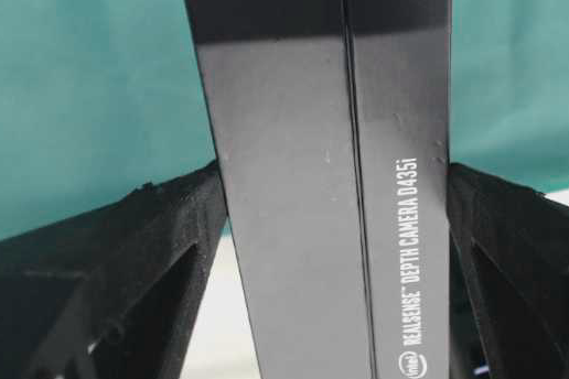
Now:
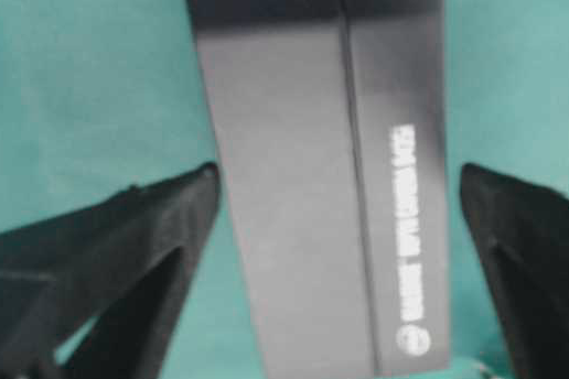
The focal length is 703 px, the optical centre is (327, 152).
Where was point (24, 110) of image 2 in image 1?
[118, 55]
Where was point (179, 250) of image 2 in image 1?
on the gripper
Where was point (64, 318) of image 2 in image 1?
on the gripper
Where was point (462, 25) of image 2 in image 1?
out of view
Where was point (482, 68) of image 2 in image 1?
hidden
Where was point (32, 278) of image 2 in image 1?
on the gripper
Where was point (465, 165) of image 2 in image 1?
on the gripper
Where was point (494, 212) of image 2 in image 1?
on the gripper
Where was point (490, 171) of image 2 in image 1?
on the gripper
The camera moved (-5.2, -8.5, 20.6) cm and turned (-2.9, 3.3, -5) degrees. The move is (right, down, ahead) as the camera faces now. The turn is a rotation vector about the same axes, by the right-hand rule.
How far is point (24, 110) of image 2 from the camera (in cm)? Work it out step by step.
Same point in image 1: (118, 55)
Lens distortion: small
Without the rotation = (118, 55) rotated by (2.9, -3.3, 5) degrees = (82, -4)
Disparity in y = -4 − 110 = -114 px
Pixels from centre = -4 − 152 = -156 px
Depth = (focal length × move down − pixels from centre × move ahead) ÷ disparity = (703 × (-8.5) − (-156) × 20.6) ÷ (-114) = (-5975.5 − (-3213.6)) ÷ (-114) = -2761.9 ÷ (-114) = 24.2 cm
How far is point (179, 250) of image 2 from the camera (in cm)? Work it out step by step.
Same point in image 1: it moves with the camera, so can't triangulate
Estimated depth ≈ 14.5 cm
